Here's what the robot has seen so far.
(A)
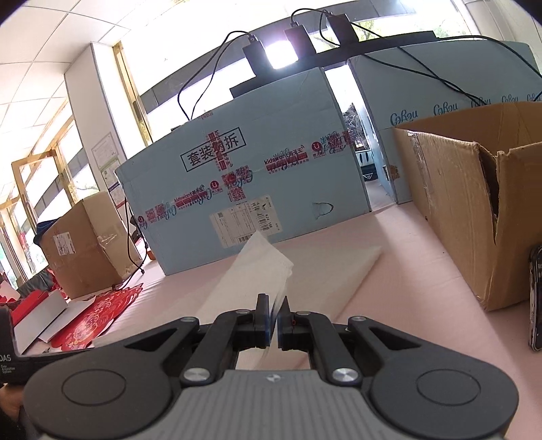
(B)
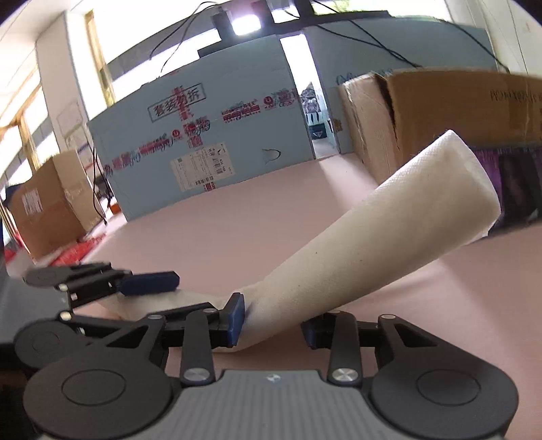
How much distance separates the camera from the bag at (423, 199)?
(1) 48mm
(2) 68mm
(2)
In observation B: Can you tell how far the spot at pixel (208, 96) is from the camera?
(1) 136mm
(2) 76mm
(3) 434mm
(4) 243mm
(3)
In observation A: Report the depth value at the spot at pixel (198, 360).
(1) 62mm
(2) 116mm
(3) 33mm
(1)
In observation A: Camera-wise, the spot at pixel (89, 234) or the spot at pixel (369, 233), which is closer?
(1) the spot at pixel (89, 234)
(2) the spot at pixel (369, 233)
(2)
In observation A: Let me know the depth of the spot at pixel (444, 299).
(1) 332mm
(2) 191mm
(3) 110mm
(2)
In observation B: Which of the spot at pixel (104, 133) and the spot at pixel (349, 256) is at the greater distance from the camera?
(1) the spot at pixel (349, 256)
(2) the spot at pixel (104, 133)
(2)
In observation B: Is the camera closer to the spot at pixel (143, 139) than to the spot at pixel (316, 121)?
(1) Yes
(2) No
(1)
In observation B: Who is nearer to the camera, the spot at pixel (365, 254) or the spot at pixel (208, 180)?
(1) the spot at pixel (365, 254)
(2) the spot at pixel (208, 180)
(1)
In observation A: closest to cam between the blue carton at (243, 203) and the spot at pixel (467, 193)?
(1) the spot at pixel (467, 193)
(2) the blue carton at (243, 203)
(1)
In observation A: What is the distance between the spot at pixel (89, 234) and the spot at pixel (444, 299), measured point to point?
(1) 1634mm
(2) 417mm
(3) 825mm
(3)
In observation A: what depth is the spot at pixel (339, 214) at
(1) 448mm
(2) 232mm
(1)
